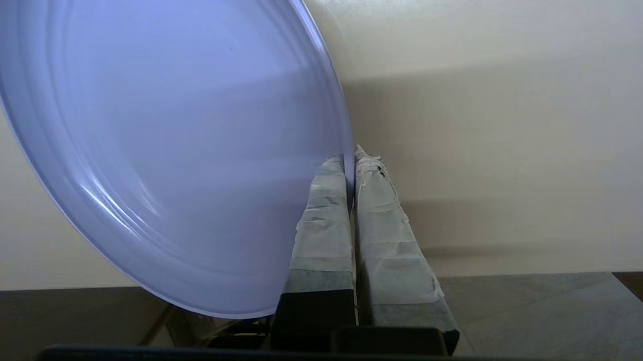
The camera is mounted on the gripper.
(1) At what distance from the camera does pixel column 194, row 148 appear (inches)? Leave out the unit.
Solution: 7.3
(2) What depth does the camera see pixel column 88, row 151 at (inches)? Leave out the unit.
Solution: 7.7
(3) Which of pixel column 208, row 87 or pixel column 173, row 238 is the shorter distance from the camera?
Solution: pixel column 208, row 87
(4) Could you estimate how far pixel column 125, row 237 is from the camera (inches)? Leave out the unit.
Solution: 8.1
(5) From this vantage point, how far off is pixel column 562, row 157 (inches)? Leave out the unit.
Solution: 6.7
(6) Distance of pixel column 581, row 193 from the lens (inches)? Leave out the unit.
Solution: 7.0
